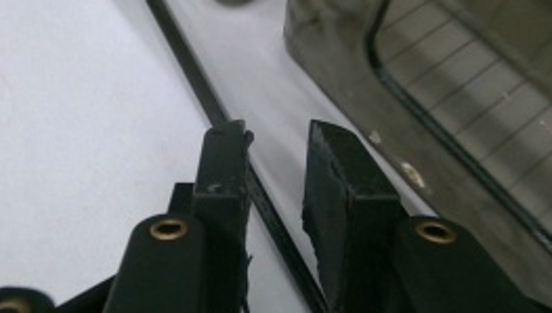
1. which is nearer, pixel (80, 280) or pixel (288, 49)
Pixel (80, 280) is the nearer one.
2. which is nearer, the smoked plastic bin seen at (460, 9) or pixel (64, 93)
The smoked plastic bin seen at (460, 9) is the nearer one.
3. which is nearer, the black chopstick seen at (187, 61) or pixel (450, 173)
Pixel (450, 173) is the nearer one.
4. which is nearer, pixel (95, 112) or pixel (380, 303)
Pixel (380, 303) is the nearer one.
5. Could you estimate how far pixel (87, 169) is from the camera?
It's 132mm away.
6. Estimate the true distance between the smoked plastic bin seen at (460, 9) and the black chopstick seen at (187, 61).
Roughly 90mm.
